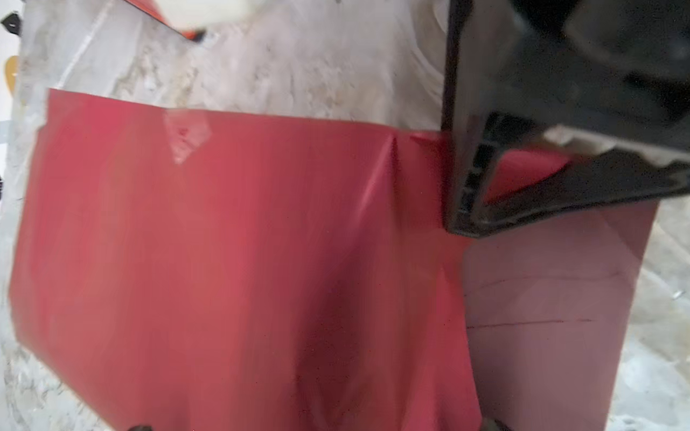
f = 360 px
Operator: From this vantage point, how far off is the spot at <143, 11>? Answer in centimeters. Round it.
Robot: 28 centimeters.
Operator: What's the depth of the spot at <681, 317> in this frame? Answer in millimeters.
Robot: 128 millimeters.
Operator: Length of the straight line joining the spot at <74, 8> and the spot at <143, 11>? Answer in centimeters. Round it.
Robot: 14 centimeters.
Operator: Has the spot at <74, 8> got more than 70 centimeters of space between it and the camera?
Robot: Nope.
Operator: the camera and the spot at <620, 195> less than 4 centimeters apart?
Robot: Nope.
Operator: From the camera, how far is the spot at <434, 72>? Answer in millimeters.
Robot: 177 millimeters.
